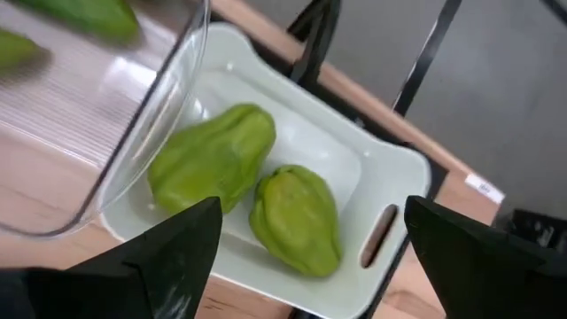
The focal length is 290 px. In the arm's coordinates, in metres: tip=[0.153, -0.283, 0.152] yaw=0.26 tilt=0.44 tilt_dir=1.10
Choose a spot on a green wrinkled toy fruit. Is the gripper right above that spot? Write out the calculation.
Green wrinkled toy fruit: at (294, 220)
Where the gripper would land: (255, 179)
Offset right in the image ≈ 0.025 m
Offset up in the image ≈ -0.029 m
Image right, in the arm's axes = (cos(yaw), sin(yaw)) = (cos(0.26), sin(0.26)) = (0.966, 0.257)
Image up, in the arm's axes = (-sin(yaw), cos(yaw)) = (-0.257, 0.966)
Move = offset right * image right + offset up * image up = 0.025 * (0.966, 0.257) + (-0.029) * (-0.257, 0.966) = (0.032, -0.022) m
New position = tip + move = (0.153, -0.283) + (0.032, -0.022) = (0.185, -0.305) m
Distance to move = sqrt(0.032^2 + (-0.022)^2) = 0.039 m
Lined up (within 0.02 m)? 0.039 >= 0.02, so no
